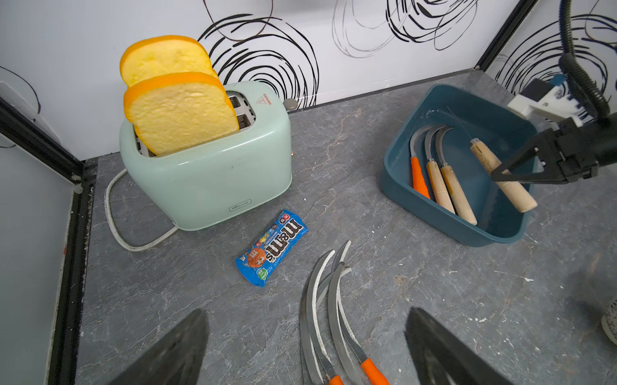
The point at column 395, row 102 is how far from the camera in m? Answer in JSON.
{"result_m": 0.600}
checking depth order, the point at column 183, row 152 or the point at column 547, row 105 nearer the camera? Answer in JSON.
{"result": "point at column 183, row 152"}
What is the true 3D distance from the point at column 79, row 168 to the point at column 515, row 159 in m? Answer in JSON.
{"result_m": 0.818}
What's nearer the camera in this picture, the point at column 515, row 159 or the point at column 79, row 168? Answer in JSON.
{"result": "point at column 515, row 159"}
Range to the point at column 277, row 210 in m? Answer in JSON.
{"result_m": 0.415}
